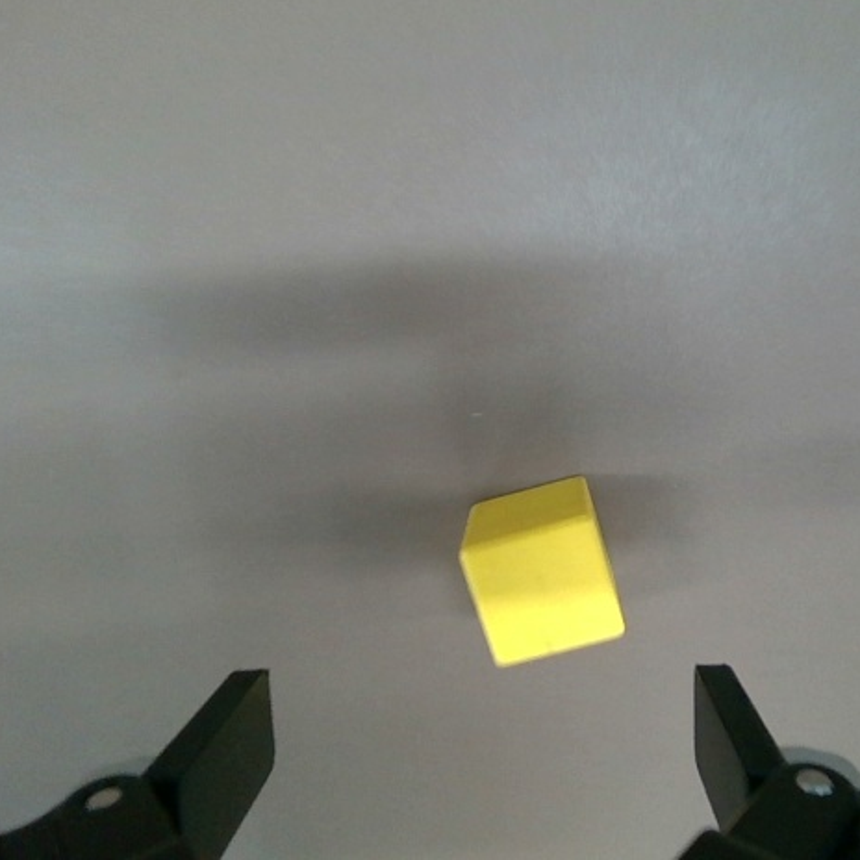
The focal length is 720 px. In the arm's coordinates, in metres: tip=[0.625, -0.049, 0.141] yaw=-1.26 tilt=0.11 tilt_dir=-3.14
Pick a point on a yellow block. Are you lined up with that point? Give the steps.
Yellow block: pixel (532, 549)
Spot straight below the gripper: (505, 536)
Error right in the image ~ 0.010 m
Error up in the image ~ -0.003 m
Image right, in the arm's axes = (cos(yaw), sin(yaw)) = (cos(-1.26), sin(-1.26)) = (0.306, -0.952)
Image up, in the arm's axes = (-sin(yaw), cos(yaw)) = (0.952, 0.306)
Move = error right * image right + error up * image up = 0.010 * (0.306, -0.952) + (-0.003) * (0.952, 0.306) = (0.000, -0.010) m
Target = tip + move = (0.625, -0.049) + (0.000, -0.010) = (0.625, -0.059) m
Length of the move = sqrt(0.000**2 + (-0.010)**2) = 0.010 m
Lined up (within 0.02 m)? 0.010 < 0.02, so yes
